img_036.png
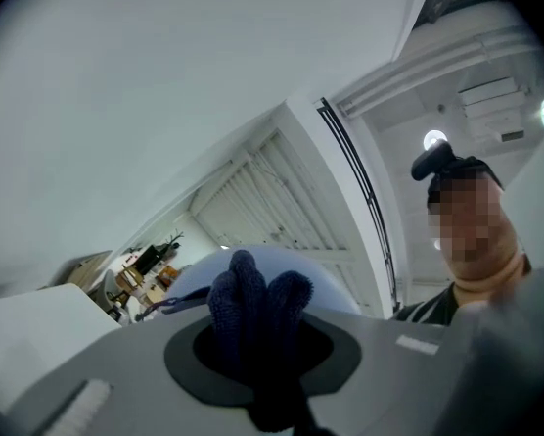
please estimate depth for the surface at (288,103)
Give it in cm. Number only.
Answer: 102.1
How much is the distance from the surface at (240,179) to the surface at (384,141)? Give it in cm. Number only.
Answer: 299.0
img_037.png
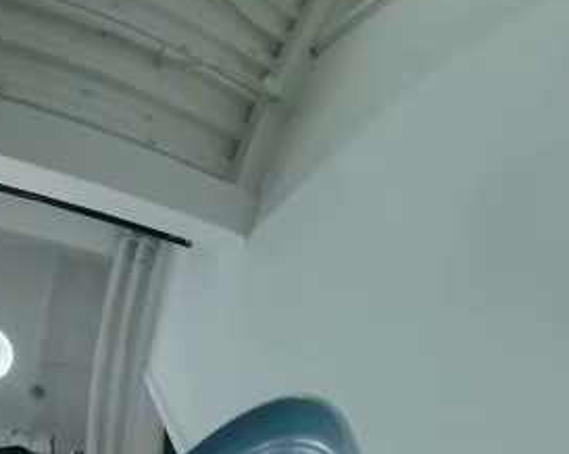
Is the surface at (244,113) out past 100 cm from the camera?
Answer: Yes
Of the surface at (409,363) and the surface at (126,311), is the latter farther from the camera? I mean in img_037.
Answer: Yes
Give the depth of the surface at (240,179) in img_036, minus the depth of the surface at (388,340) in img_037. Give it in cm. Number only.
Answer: 191.1
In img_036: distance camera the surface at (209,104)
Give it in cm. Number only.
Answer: 48.1
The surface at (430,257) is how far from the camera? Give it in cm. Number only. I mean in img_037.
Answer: 57.5
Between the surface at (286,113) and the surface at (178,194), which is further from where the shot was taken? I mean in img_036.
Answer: surface at (178,194)
